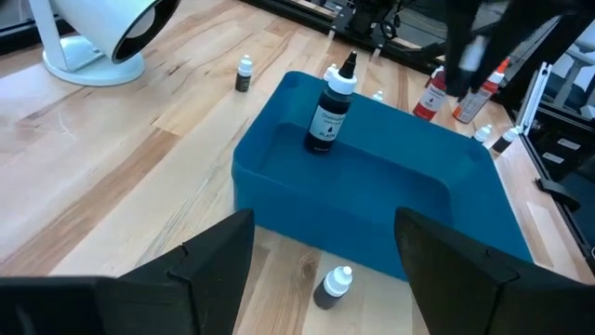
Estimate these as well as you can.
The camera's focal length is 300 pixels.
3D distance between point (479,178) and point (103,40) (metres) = 0.431
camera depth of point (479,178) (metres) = 0.347
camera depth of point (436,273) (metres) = 0.079
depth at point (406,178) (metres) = 0.388
